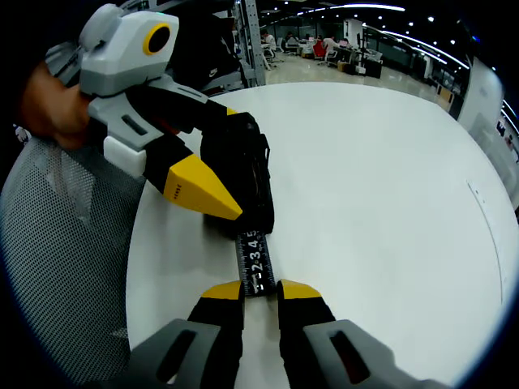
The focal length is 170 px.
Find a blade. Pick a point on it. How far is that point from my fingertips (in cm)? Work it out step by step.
Where the fingertips would meet: at (266, 279), depth ≈ 12.5 cm
Blade: at (254, 255), depth ≈ 12.7 cm
Forward = object depth - fingertip depth = 12.7 - 12.5 = 0.2 cm
Right of the fingertips ≈ -1.0 cm
Down from the fingertips ≈ -2.0 cm
Straight-line distance = sqrt(forward^2 + right^2 + down^2) = sqrt(0.2^2 + (-1.0)^2 + (-2.0)^2) = 2.2 cm
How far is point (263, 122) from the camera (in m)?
0.266
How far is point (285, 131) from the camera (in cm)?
24.3
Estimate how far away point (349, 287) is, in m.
0.115
